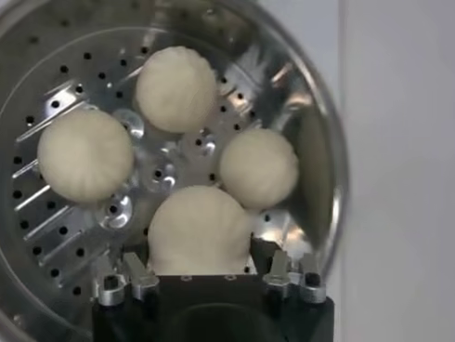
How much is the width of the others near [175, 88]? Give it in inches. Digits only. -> 2.7
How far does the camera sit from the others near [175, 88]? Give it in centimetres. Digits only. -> 24.9
